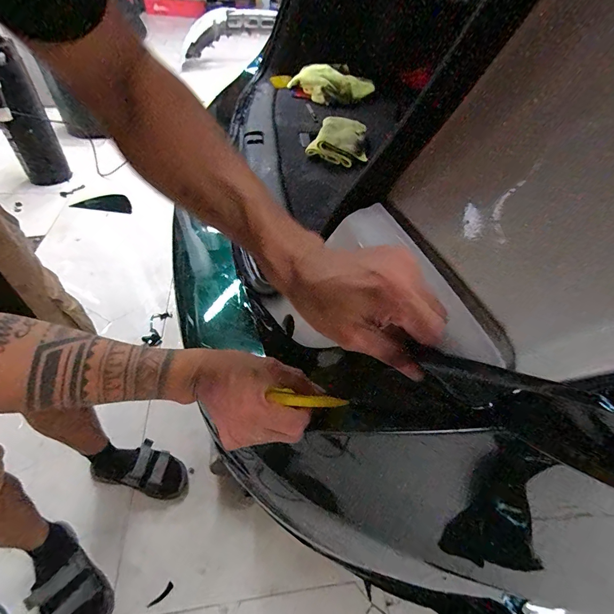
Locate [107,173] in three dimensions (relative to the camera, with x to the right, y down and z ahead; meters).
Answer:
(-1.146, -0.769, 1.971)

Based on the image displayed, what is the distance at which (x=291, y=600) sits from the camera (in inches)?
30.39

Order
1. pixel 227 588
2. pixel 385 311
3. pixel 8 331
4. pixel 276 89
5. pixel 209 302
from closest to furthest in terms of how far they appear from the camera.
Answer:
pixel 385 311, pixel 8 331, pixel 209 302, pixel 227 588, pixel 276 89

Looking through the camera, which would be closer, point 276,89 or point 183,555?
point 183,555

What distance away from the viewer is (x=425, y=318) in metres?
0.199

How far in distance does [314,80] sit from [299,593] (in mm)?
1362

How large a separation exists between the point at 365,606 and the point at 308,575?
0.459ft

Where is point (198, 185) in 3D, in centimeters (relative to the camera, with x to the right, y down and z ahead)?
(-7.9, -8.9, 25.1)

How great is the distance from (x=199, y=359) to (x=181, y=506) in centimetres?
77.8

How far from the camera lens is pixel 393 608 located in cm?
76.4

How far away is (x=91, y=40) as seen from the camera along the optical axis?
9.16 inches

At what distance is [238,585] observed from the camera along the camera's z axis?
0.780 meters

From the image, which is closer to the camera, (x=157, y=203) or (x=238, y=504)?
(x=238, y=504)

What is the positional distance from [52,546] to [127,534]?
0.153 m

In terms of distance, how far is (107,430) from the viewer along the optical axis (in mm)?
819

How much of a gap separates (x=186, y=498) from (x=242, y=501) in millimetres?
146

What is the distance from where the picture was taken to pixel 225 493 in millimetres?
904

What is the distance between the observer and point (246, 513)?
882 mm

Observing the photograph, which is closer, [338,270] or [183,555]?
[338,270]

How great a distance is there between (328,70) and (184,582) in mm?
1396

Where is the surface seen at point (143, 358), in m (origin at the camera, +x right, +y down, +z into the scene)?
(-0.139, 0.044, 0.291)

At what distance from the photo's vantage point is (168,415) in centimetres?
94.3

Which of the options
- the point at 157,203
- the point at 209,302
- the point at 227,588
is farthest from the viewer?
the point at 157,203
